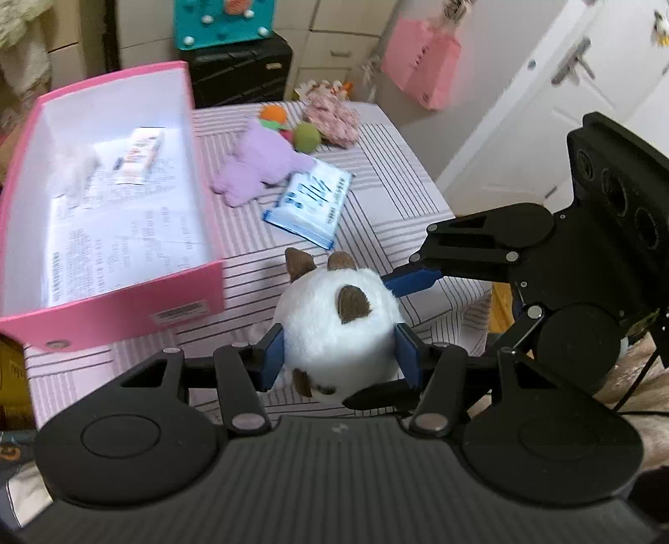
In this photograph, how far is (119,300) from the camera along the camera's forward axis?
0.17 m

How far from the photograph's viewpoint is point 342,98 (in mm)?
1229

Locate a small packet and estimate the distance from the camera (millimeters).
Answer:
(138, 156), 311 millimeters

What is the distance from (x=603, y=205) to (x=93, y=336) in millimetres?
372

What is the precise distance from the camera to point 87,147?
0.26 metres

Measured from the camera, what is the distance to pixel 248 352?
4.50 inches

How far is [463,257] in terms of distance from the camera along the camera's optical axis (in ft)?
0.58

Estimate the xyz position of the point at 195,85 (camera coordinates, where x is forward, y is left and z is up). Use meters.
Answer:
(0.754, 0.422, 0.515)

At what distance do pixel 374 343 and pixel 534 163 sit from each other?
4.615 ft

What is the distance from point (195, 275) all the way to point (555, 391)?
0.666 ft

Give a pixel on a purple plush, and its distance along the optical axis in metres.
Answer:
[259, 162], 0.338 metres

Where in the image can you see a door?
(586, 84)

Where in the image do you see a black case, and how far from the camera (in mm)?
[240,69], 786 mm

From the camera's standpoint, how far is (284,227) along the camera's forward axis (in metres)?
0.35

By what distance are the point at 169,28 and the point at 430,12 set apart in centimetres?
92.4

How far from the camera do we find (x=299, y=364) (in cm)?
14.3

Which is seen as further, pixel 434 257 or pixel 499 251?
pixel 434 257

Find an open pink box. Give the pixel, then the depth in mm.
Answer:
[109,309], 177 mm

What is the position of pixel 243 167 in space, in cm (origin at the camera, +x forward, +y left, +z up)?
(33.6, 10.7, 10.5)

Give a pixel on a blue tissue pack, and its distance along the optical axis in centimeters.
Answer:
[311,202], 36.0 centimeters

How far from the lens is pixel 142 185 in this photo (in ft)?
1.04

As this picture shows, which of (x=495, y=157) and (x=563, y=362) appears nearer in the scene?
(x=563, y=362)

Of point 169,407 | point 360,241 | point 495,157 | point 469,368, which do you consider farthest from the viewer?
point 495,157
